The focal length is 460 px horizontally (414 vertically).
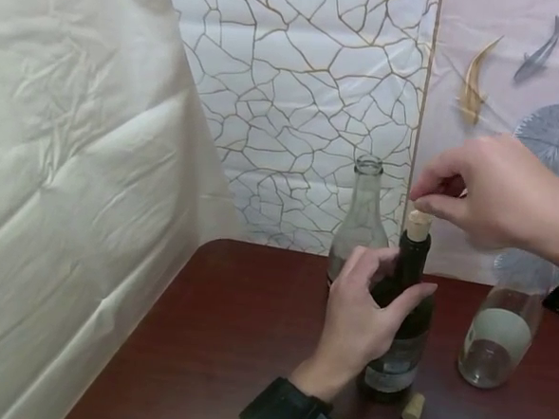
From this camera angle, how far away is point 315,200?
687 millimetres

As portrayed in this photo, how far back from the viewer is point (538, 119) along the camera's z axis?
470 millimetres

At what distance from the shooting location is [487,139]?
290mm

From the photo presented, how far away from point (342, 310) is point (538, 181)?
22.2 cm

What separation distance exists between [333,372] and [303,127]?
1.103 feet

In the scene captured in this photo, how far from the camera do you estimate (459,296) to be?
69.5cm

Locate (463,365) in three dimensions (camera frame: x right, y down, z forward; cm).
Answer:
(24.9, 24.0, 58.4)

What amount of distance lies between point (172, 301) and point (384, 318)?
0.41 m

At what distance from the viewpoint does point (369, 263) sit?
42.8cm

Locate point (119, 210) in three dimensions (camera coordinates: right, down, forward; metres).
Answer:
(-0.178, 0.002, 0.587)

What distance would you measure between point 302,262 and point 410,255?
0.39 m

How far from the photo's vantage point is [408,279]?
42.8cm

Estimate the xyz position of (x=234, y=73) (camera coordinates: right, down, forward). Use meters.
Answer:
(-0.048, -0.172, 0.560)

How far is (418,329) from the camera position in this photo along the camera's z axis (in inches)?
17.84

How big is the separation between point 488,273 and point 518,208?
0.46 metres

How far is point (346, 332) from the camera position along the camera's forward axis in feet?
1.34

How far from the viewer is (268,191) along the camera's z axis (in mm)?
704
